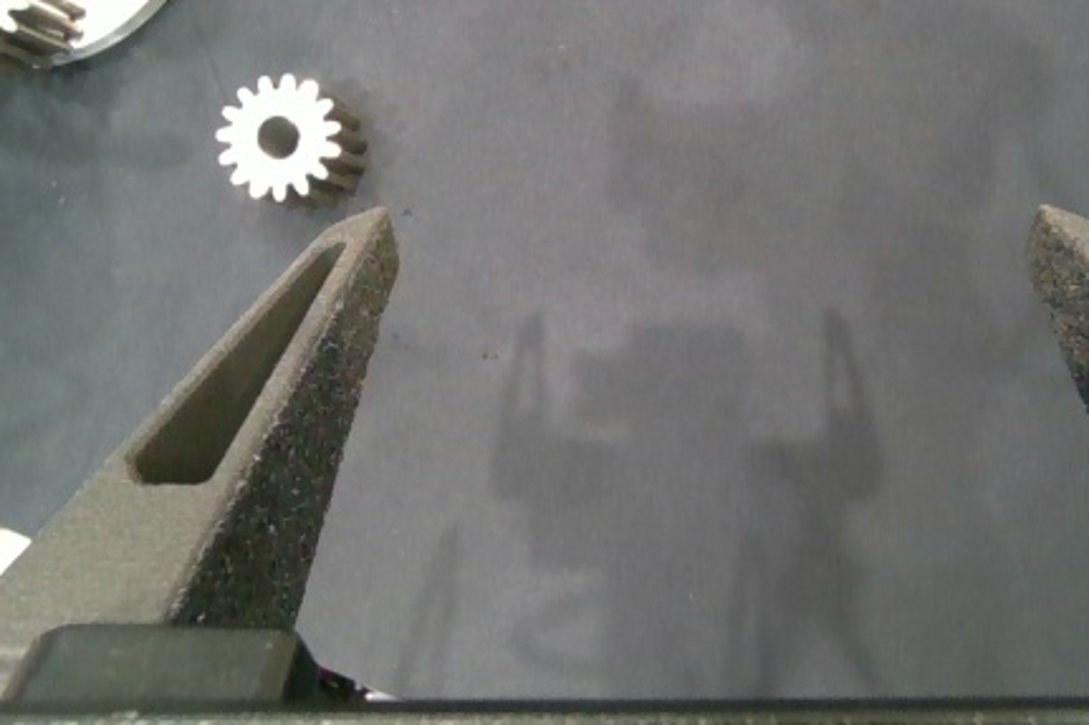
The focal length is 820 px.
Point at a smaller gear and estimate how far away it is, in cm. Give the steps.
Pixel: (289, 135)
Endpoints: (288, 201), (296, 80)
Size in the image = √((296 - 288)² + (201 - 80)²) = 121 px
Physical size ≈ 4.0 cm
Depth = focal length × physical size / size in the image = 820 × 4.0 / 121 = 27.1 cm
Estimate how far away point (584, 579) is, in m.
0.286
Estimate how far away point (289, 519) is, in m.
0.089
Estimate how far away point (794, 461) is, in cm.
28.6
